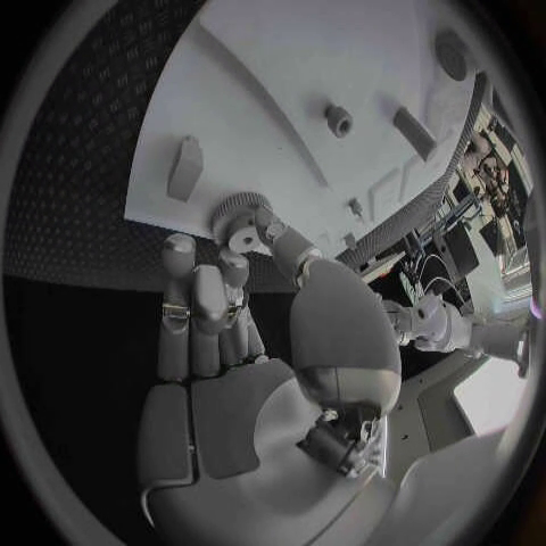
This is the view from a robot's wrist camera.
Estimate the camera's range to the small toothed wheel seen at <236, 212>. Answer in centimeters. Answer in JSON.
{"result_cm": 11.9}

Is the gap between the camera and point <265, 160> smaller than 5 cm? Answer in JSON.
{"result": false}

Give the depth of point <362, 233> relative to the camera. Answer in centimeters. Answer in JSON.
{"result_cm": 29.6}

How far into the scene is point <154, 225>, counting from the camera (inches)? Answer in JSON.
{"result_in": 4.3}

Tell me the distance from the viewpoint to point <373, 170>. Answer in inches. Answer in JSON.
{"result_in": 5.5}

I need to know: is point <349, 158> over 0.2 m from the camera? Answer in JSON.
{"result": false}

